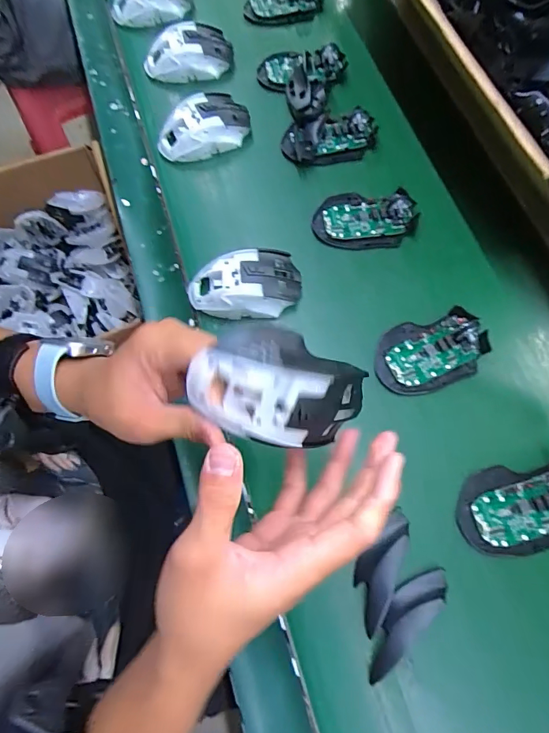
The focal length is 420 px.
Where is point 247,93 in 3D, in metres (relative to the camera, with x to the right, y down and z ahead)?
(-0.035, -0.349, 0.538)

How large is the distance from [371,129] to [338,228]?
14.7 centimetres

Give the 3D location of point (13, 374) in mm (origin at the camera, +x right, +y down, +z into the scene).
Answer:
(-205, 7, 331)

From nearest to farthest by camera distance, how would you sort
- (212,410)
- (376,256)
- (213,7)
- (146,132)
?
(212,410) < (376,256) < (146,132) < (213,7)

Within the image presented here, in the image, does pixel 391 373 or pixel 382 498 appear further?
pixel 391 373

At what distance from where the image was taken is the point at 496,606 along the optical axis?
370 mm

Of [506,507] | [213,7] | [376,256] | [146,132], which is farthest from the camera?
[213,7]

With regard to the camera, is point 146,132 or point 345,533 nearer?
point 345,533

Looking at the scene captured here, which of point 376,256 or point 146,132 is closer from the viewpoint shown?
point 376,256

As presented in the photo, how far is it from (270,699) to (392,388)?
28.2cm

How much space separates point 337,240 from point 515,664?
424 millimetres

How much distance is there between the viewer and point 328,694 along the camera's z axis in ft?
1.099

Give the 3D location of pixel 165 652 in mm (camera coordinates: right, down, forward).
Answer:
(-57, 149, 220)

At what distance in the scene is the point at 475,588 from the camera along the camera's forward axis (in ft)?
1.240

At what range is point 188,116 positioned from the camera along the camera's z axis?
48.5 centimetres

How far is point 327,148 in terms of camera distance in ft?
1.649

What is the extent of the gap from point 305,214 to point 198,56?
25.1cm

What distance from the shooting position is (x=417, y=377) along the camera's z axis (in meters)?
0.411

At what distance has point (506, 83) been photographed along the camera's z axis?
45.0 centimetres

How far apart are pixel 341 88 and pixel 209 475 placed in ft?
1.752

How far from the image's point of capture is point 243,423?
0.252 metres

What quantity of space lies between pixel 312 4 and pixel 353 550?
2.372 ft

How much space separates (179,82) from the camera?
54.0 cm
